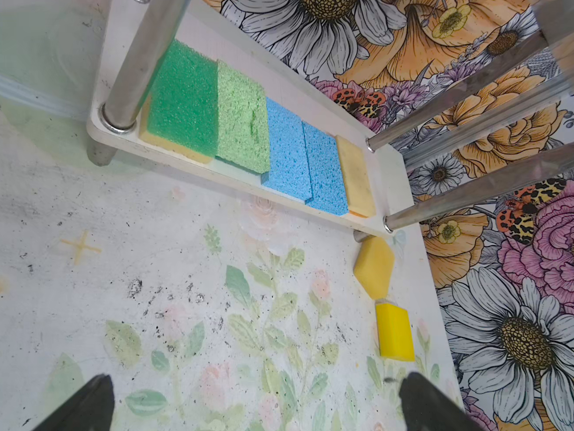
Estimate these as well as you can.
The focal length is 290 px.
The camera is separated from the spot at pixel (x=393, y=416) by 20 in.
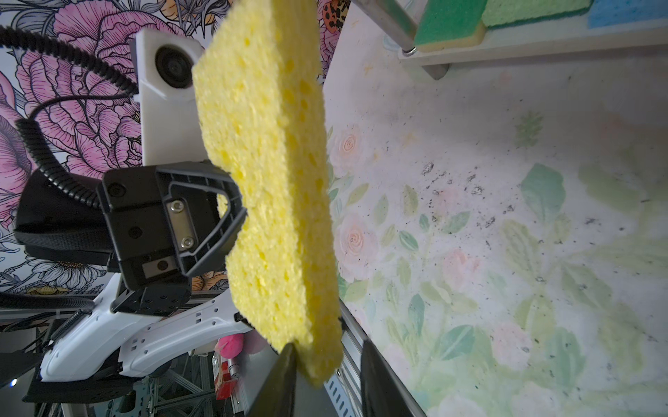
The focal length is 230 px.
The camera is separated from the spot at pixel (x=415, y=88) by 14 in.
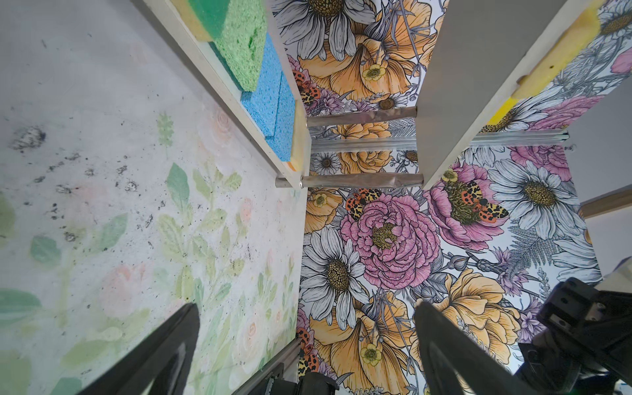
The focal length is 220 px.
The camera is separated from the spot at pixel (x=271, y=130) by 13 in.
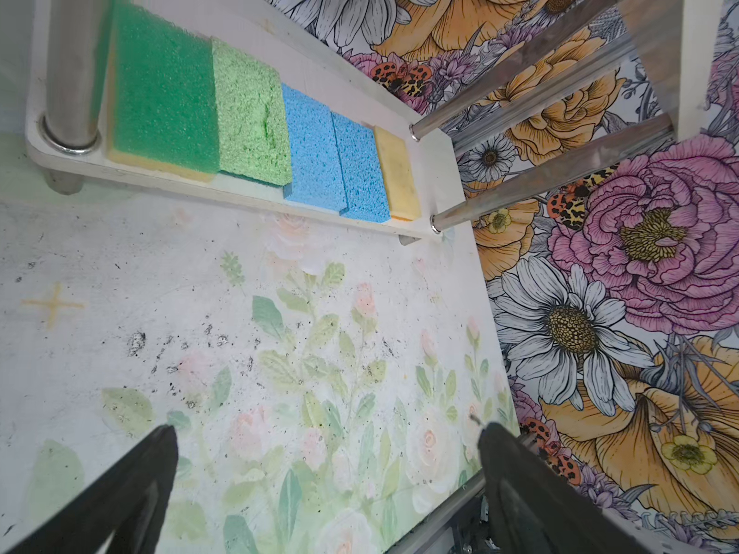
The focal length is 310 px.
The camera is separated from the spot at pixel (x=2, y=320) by 7 in.
